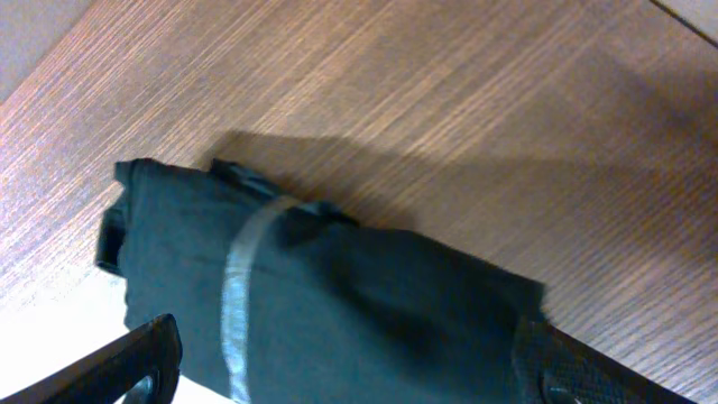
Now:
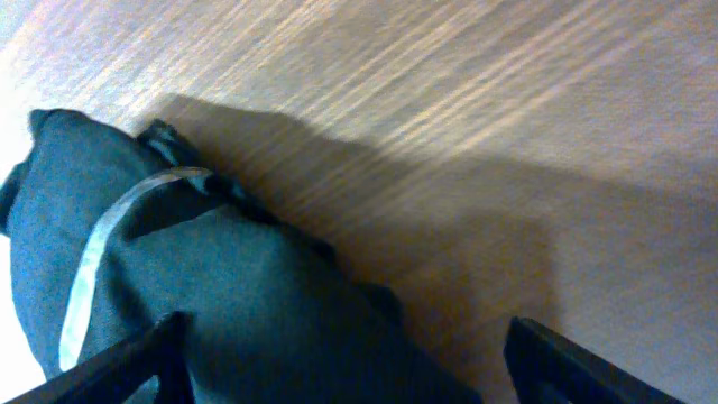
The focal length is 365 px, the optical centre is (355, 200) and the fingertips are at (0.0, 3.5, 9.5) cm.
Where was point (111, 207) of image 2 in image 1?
[240, 233]
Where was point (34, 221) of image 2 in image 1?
[158, 255]
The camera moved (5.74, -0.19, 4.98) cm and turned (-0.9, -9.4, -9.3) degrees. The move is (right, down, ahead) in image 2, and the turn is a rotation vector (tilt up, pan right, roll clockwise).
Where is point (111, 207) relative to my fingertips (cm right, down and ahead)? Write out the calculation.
Same point in image 1: (240, 233)
Lens distortion: small
Corrected for the turn = (240, 233) rotated by (0.9, 9.4, 9.3) degrees = (300, 213)
Parallax in x = 300 - 111 = 189 px
Pixels from centre = 300 - 355 = -55 px
Depth = (focal length × move right - pixels from centre × move ahead) / parallax = (365 × 5.74 - (-55) × 4.98) / 189 = (2095.1 - (-273.9)) / 189 = 2369 / 189 = 12.5 cm
Right of the camera = (x - centre x) × depth / focal length = (111 - 355) × 12.5 / 365 = -8.4 cm
Down from the camera = (y - centre y) × depth / focal length = (207 - 200) × 12.5 / 365 = 0.2 cm
Offset = (right, down, depth) - fingertips = (-8.4, 0.2, 12.5) - (0.0, 3.5, 9.5) = (-8.4, -3.3, 3.0) cm
Is that point where the fingertips would close? no
